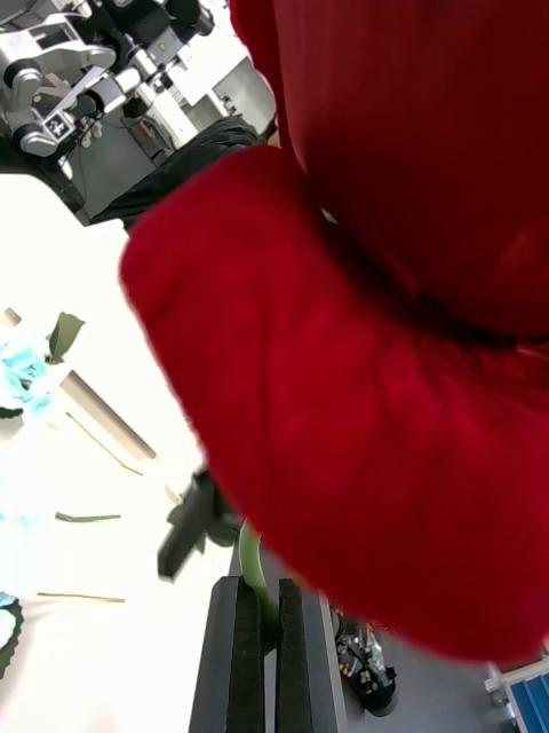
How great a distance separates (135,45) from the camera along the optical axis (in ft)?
5.807

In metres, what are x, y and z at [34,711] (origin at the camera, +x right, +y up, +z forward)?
(-0.202, -0.294, 0.378)

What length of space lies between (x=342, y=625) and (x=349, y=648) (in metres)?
0.122

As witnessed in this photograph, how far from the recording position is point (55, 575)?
45.9 centimetres

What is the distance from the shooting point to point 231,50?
2602mm

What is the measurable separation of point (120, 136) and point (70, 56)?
2704mm

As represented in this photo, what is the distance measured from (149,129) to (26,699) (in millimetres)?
5214

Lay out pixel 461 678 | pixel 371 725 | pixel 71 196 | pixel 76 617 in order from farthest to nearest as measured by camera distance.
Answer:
pixel 461 678, pixel 71 196, pixel 371 725, pixel 76 617

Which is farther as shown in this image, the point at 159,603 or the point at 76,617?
the point at 159,603

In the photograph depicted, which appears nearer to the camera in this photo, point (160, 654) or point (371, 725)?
point (160, 654)

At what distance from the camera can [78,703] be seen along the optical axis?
1.343ft

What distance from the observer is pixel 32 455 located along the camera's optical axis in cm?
51.8

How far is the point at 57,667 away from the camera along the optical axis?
412mm

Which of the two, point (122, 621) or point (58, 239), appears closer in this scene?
point (122, 621)

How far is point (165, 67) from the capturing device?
5.913 ft

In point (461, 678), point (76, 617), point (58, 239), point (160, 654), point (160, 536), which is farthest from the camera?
point (461, 678)

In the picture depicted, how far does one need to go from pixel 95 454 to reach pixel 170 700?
303mm

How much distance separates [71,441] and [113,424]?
0.093 meters

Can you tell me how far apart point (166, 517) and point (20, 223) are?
548 millimetres

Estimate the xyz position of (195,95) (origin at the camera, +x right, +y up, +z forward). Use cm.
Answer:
(-44.5, 157.0, 257.4)

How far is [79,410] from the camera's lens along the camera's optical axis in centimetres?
62.6

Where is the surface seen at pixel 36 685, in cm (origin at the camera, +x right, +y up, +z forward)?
(-20.7, -27.9, 38.9)

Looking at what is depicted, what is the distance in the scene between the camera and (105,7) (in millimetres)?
1723
